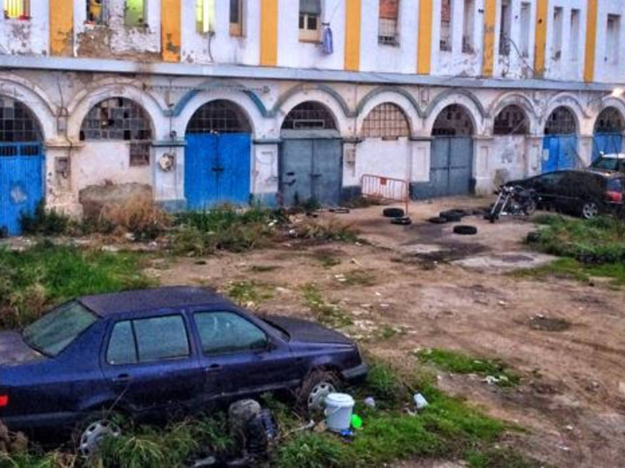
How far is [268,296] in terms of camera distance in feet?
45.9

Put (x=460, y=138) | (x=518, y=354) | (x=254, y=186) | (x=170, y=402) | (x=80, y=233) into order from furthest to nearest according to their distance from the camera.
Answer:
(x=460, y=138) > (x=254, y=186) > (x=80, y=233) > (x=518, y=354) > (x=170, y=402)

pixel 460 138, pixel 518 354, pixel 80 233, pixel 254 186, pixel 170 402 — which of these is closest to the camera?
pixel 170 402

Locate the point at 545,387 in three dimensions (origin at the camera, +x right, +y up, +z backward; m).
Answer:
(2.71, -1.78, -10.20)

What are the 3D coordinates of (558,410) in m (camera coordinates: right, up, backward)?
(2.66, -1.91, -9.51)

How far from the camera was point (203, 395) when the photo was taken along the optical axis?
7.90 m

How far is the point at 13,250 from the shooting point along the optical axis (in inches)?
647

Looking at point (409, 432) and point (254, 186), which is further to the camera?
point (254, 186)

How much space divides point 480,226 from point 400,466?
1487 centimetres

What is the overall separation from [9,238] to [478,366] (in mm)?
11953

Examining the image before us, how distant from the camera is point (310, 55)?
77.1ft

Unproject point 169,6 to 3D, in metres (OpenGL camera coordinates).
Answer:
(-3.45, 5.50, -20.74)

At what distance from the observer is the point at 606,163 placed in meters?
26.9

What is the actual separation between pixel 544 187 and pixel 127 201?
11.7 m

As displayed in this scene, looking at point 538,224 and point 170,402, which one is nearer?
point 170,402

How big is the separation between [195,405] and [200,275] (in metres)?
7.64

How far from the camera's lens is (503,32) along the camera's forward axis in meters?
28.7

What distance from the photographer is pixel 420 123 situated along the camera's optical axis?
86.8ft

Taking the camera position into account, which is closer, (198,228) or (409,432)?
(409,432)

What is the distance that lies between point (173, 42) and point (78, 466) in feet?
50.7

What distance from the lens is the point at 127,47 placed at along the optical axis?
2025 cm

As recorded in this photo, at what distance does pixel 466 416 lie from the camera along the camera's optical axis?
889 centimetres

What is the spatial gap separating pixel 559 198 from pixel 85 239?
13.0 m
